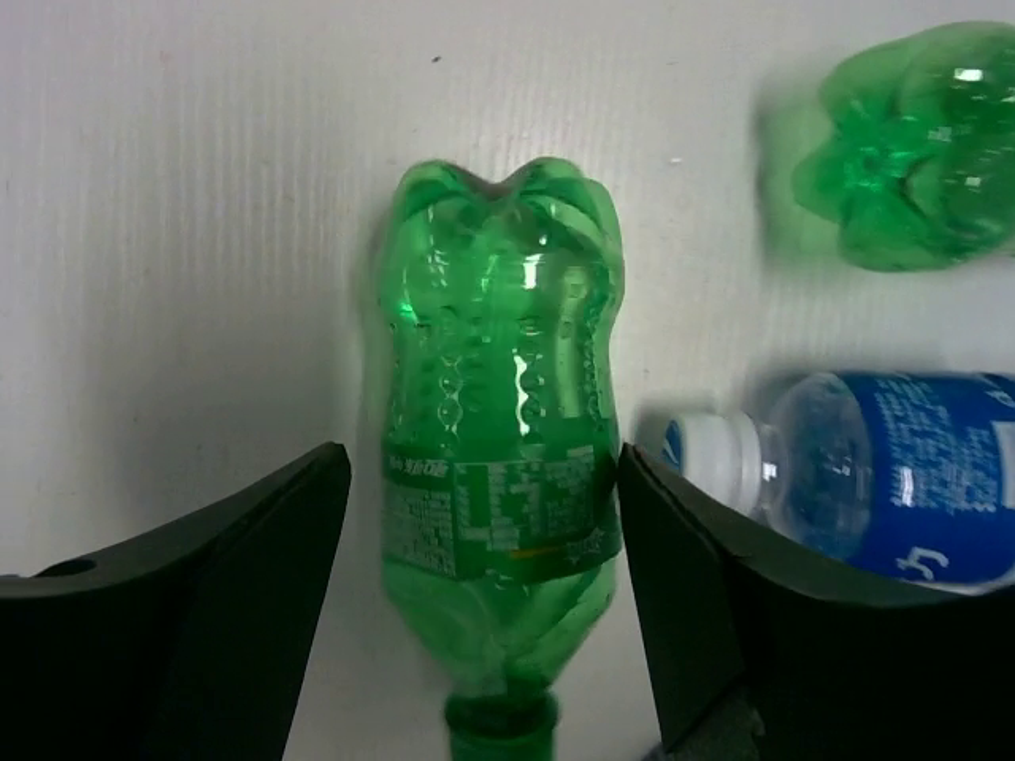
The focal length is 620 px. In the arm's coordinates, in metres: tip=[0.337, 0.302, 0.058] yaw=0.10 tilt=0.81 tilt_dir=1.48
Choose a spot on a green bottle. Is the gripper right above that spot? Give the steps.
Green bottle: pixel (500, 365)
Spot straight below the gripper: (481, 459)
Offset right in the picture ≈ 0.002 m
Offset up in the picture ≈ 0.024 m
Picture right, in the arm's axes = (cos(yaw), sin(yaw)) = (cos(0.10), sin(0.10)) = (0.995, 0.100)
Picture up, in the arm's axes = (-sin(yaw), cos(yaw)) = (-0.100, 0.995)
Move = offset right × picture right + offset up × picture up = 0.002 × (0.995, 0.100) + 0.024 × (-0.100, 0.995) = (0.000, 0.024) m
Goal = tip + move = (0.337, 0.302) + (0.000, 0.024) = (0.337, 0.326) m
Length of the move = √(0.000² + 0.024²) = 0.024 m
Lined up (within 0.02 m)? 0.024 ≥ 0.02, so no
